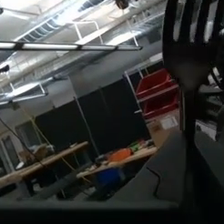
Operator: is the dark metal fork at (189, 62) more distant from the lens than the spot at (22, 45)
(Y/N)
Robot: N.
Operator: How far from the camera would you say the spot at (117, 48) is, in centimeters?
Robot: 494.0 centimeters.
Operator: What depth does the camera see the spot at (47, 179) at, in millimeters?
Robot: 4075 millimeters.
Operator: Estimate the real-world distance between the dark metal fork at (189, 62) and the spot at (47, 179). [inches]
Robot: 163.6 inches.
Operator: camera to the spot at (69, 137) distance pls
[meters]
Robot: 4.847 meters.
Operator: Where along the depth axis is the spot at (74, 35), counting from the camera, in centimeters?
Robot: 480.6 centimeters.
